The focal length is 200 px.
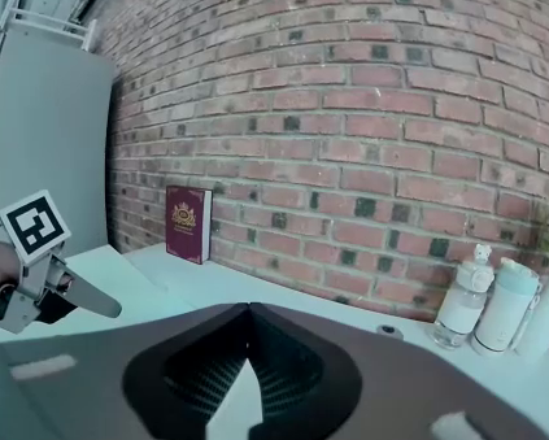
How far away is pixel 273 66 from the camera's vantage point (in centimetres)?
40.6

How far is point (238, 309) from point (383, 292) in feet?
1.424

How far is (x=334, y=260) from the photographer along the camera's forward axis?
0.447m

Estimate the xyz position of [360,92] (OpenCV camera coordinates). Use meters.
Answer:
(0.189, -0.266, 0.359)

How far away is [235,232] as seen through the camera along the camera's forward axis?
0.531 metres

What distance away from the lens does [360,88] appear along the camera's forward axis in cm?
35.7

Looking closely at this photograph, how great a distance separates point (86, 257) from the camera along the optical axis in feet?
1.276

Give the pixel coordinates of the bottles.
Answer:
[487, 301]

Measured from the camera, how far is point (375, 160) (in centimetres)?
37.9

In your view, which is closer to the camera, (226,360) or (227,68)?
(226,360)

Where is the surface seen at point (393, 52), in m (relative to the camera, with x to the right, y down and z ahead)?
(0.270, -0.351, 0.311)

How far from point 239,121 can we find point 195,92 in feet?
0.651

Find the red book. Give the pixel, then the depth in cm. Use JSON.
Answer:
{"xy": [188, 223], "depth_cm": 52.3}

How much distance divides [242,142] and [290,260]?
1.064ft

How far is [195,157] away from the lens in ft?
1.759

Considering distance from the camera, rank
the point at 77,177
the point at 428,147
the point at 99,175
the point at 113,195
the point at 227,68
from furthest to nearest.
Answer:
the point at 113,195, the point at 99,175, the point at 77,177, the point at 227,68, the point at 428,147

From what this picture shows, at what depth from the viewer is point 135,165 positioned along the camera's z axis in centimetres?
64.9

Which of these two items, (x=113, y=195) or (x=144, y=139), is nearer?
(x=144, y=139)

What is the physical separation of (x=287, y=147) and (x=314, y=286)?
1.116 feet
